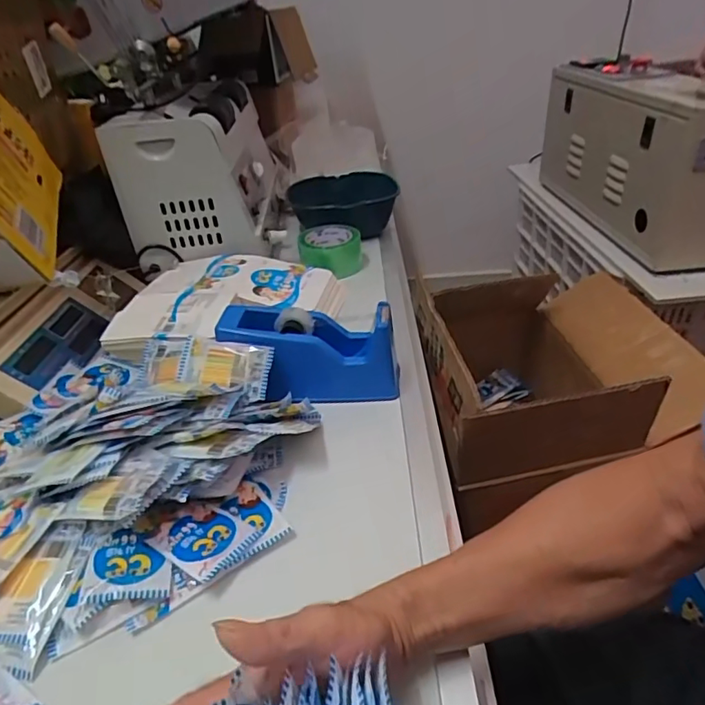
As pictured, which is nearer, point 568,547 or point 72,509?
point 568,547

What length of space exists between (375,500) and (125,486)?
0.966 ft

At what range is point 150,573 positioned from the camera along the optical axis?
0.413 meters

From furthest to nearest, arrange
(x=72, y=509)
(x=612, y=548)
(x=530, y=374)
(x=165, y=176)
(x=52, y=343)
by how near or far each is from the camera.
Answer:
(x=530, y=374) → (x=165, y=176) → (x=52, y=343) → (x=72, y=509) → (x=612, y=548)

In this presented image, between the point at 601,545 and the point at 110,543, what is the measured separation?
371 mm

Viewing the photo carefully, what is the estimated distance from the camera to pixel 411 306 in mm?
883

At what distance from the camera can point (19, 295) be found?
2.178 feet

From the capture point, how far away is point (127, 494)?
42.1 cm

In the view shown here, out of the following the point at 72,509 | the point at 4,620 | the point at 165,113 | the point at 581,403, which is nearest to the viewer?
the point at 4,620

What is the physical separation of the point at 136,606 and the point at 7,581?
0.103 metres

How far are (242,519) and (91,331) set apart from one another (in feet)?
1.570

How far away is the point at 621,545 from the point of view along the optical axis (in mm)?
346

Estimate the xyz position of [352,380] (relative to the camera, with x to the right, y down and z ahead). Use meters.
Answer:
(0.000, 0.031, 0.598)

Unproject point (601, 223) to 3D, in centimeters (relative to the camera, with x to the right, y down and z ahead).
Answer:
(49.7, -25.7, 108.0)

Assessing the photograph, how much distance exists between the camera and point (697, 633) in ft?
1.501

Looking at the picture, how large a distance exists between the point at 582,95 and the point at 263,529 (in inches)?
44.76

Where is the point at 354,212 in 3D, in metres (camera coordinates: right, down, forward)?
(0.003, -0.257, 0.993)

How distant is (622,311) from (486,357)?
0.800ft

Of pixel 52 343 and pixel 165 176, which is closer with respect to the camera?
pixel 52 343

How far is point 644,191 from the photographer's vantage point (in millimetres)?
905

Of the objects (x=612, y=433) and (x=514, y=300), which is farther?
(x=514, y=300)

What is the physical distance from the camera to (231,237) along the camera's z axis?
907mm

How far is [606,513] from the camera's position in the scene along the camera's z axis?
1.158 ft
